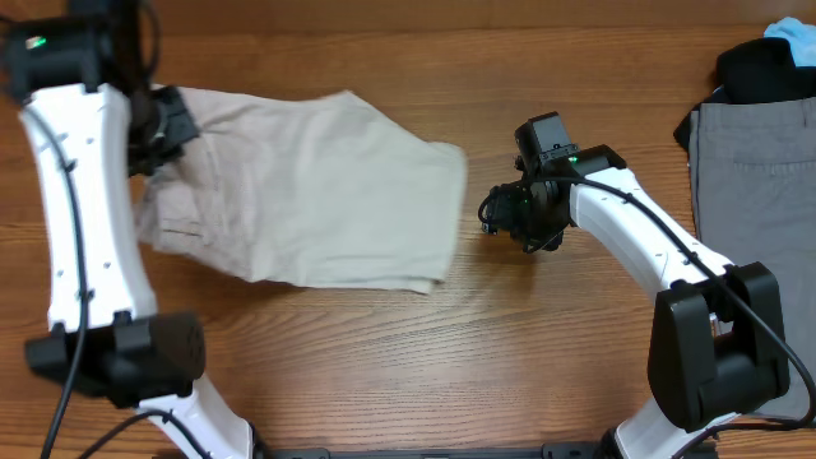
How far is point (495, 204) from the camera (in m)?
0.81
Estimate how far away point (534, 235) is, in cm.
79.3
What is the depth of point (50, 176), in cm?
42.9
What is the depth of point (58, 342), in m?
0.42
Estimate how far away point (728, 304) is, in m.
0.49
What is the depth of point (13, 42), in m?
0.43
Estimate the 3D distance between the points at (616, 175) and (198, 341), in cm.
43.7
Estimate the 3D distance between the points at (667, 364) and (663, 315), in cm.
4.7
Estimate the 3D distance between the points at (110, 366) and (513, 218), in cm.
51.5
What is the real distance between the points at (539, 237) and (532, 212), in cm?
6.3
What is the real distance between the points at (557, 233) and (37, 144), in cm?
61.2
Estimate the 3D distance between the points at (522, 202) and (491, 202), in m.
0.06
